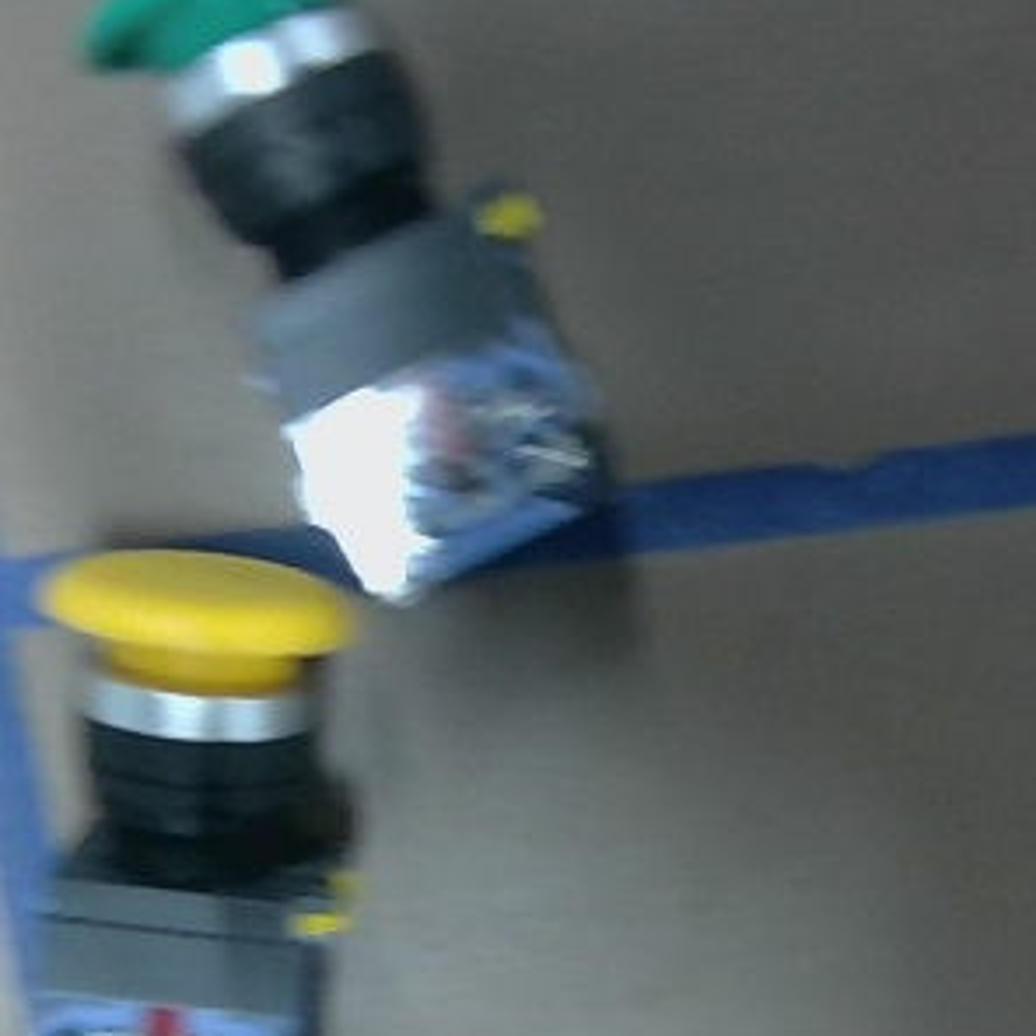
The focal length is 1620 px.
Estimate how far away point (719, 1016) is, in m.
0.228
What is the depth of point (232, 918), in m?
0.218
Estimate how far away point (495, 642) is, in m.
0.220
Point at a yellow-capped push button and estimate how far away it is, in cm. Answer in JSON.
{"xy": [180, 621], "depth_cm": 21.0}
